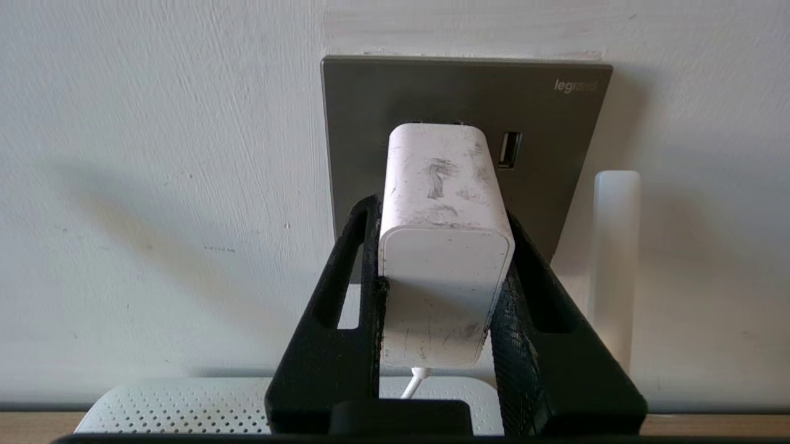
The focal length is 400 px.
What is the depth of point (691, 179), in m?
0.154
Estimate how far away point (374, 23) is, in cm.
12.4
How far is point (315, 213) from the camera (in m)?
0.162
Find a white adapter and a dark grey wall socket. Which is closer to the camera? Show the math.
White adapter: at (445, 239), depth ≈ 9.2 cm
Dark grey wall socket: at (531, 100), depth ≈ 12.8 cm
Depths: 9.2 < 12.8
Closer to the camera: white adapter
